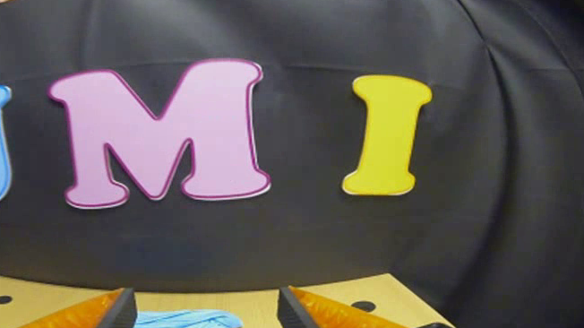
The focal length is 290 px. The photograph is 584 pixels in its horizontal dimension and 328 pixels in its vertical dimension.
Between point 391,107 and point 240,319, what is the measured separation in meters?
0.679

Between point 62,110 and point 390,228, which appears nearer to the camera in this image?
point 62,110

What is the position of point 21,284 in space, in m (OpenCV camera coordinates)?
(-0.774, 0.421, 0.489)

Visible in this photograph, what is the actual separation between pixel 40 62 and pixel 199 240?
607 mm

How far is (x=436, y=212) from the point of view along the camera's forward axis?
83.3 cm

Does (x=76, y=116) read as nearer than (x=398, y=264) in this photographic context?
Yes

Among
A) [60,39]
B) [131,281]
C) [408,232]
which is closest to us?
[60,39]

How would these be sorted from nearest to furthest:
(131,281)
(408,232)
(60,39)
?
(60,39)
(131,281)
(408,232)

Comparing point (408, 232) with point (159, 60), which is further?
point (408, 232)

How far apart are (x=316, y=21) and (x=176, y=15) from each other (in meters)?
0.300

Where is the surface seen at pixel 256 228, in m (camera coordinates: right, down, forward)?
(-0.077, 0.169, 0.640)

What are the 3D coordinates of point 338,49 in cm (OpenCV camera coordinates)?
(12.0, -28.6, 59.6)

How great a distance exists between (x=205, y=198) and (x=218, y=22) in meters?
0.422

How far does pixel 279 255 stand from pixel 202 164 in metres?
0.326

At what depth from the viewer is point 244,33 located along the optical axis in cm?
52.7

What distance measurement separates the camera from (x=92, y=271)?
0.522 m

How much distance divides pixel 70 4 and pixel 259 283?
0.919 m

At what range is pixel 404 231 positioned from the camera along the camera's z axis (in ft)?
2.633

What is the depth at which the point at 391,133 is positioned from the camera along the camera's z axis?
692mm

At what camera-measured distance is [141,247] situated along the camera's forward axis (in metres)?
0.565

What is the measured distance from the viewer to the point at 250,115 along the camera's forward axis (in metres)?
0.566

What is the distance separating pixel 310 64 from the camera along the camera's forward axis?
58.4 cm

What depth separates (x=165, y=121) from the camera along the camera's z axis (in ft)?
1.694
